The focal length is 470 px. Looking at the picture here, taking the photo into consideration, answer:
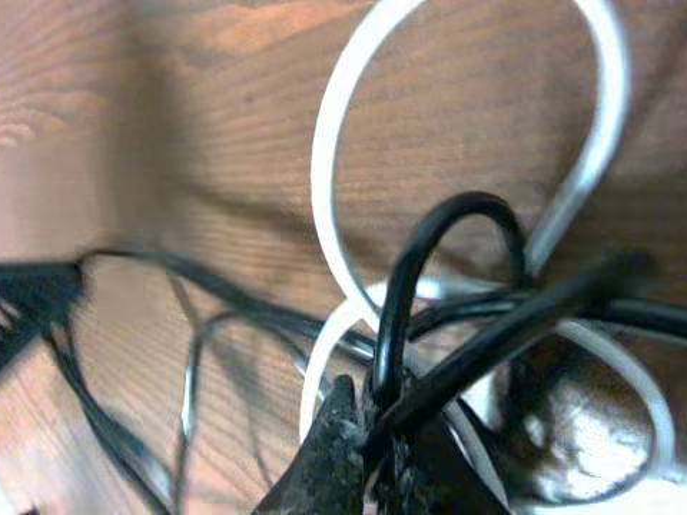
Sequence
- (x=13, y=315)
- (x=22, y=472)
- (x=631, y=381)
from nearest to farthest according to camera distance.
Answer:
(x=631, y=381), (x=13, y=315), (x=22, y=472)

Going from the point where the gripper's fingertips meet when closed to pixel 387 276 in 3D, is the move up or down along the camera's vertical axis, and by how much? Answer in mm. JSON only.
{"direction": "up", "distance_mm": 29}

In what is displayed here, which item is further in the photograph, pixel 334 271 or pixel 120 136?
pixel 120 136

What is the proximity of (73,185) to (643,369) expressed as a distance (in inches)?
13.68

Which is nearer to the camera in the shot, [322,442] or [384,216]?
[322,442]

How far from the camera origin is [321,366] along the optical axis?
154 mm

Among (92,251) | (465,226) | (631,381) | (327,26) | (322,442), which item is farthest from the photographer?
(92,251)

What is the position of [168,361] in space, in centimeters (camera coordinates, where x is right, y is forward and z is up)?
(-8.9, 24.3, -5.3)

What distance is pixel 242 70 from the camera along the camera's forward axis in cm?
17.4

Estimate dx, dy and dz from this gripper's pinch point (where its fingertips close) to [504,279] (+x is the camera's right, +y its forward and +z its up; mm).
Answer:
(33, 12, 29)

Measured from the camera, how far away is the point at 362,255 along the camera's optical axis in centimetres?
14.0

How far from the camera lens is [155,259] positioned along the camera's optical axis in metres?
0.243

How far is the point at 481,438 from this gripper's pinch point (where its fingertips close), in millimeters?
36

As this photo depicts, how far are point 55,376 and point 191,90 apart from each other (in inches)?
12.86

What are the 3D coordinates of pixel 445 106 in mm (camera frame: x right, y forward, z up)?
(26, 115, 38)

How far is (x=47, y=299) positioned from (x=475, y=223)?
176mm

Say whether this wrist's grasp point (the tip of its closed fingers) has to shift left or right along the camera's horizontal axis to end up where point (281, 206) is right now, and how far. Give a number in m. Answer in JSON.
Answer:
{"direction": "left", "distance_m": 0.027}

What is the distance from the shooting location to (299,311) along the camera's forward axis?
16.3 cm

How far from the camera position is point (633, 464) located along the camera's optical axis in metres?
0.091

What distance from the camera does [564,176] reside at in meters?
0.096

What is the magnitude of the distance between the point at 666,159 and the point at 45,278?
0.704 ft

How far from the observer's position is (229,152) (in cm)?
18.6

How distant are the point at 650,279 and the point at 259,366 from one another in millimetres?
140

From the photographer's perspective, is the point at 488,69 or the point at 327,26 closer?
the point at 488,69

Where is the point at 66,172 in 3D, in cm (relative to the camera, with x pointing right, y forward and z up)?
(-19.3, 33.3, 6.0)

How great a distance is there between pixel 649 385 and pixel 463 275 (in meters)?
0.046

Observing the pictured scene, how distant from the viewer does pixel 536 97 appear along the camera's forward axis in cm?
9.9
